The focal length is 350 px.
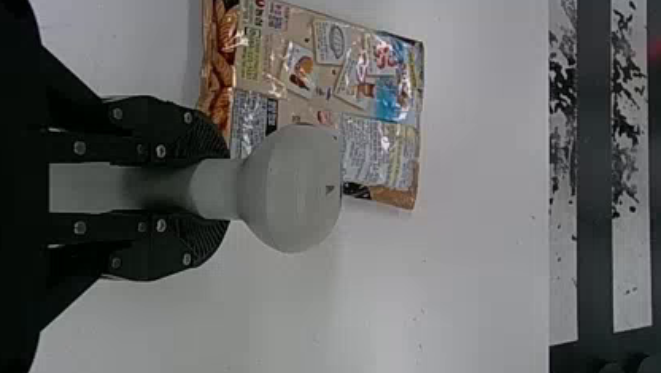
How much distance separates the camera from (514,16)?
1.479 ft

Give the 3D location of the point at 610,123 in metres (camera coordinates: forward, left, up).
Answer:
(1.885, -1.573, 0.357)

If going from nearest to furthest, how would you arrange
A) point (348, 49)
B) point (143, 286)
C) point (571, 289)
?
point (143, 286) < point (348, 49) < point (571, 289)

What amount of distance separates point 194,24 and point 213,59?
0.045 metres

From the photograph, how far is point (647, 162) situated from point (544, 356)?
231.4 centimetres

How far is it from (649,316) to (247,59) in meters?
2.710

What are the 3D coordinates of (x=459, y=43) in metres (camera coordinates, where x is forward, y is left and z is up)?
(0.407, -0.155, 0.171)

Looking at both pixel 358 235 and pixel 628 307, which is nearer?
pixel 358 235

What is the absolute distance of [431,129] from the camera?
38.2 cm

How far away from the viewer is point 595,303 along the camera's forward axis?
1.752m

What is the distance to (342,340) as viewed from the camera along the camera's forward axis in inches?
12.73

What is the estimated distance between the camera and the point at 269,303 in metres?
0.296

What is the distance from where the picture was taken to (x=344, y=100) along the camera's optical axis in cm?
30.0

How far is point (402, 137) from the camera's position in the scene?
32.3 centimetres

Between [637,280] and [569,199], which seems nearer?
[569,199]

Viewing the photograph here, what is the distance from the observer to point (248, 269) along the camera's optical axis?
29.0 cm

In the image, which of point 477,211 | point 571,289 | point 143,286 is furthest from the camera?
point 571,289

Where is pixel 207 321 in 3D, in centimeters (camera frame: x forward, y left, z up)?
(27.5, 9.7, -10.7)

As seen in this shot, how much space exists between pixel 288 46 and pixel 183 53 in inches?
3.30

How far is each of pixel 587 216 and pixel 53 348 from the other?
2155 mm

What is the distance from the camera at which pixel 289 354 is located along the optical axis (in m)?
0.302

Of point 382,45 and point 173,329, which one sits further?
point 382,45

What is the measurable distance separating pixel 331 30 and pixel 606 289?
221.9cm
